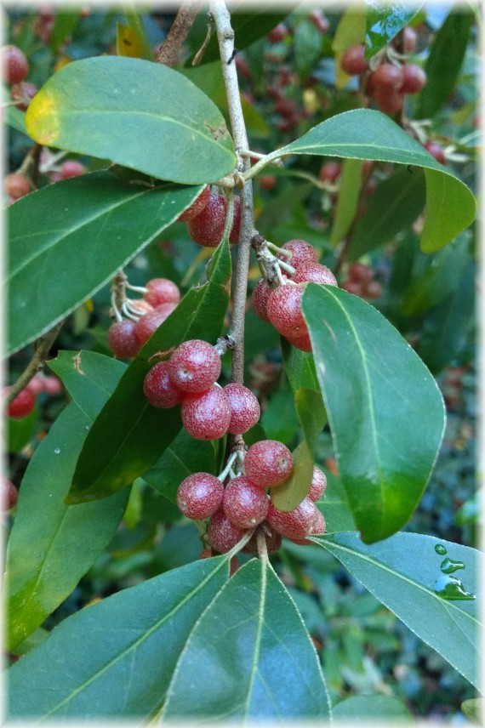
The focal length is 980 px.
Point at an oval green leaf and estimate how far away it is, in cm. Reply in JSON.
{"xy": [373, 408], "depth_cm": 15.6}
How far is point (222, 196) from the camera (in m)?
0.185
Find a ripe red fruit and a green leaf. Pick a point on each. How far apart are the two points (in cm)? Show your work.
Ripe red fruit: at (207, 414), depth ≈ 16.9 cm
Green leaf: at (129, 408), depth ≈ 18.1 cm
Offset in the image plane ≈ 1.5 cm
Depth offset = 18.1 − 16.9 = 1.2 cm
Total distance = √(offset in the image plane² + depth offset²) = √(1.5² + 1.2²) = 1.9 cm
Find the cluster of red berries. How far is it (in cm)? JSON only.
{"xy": [252, 501], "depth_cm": 17.0}
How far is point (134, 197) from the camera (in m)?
0.170
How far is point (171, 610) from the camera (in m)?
0.176
